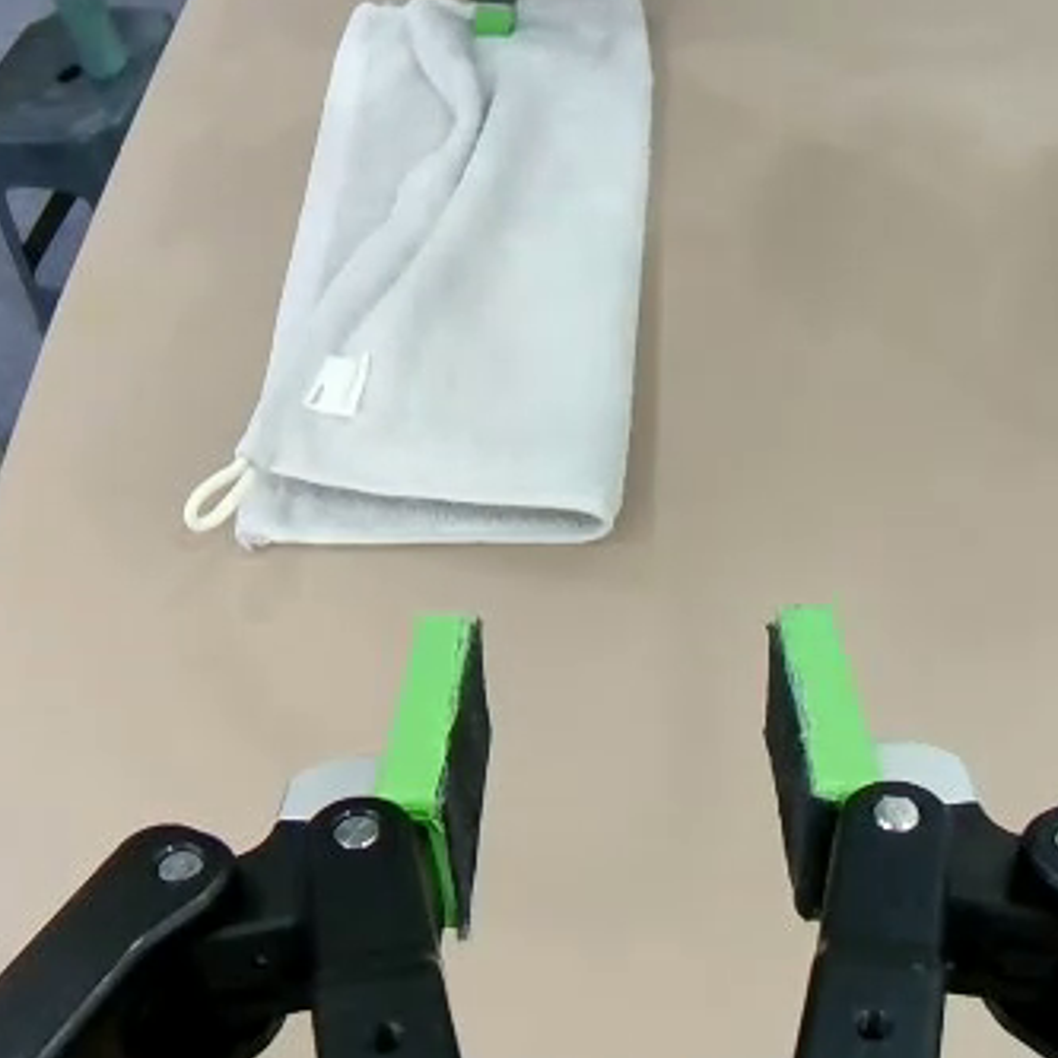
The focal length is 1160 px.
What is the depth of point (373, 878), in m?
0.09
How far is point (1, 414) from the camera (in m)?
1.56
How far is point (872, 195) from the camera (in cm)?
57.6
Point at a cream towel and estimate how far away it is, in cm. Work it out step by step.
Position in the image: (474, 271)
Endpoints: (294, 251), (642, 274)
Apparent span = sqrt((642 - 294)^2 + (274 - 251)^2) = 349 px
Actual span: about 17.5 cm
Distance from the camera = focal length * actual span / apparent span = 1160 * 17.5 / 349 = 58.2 cm
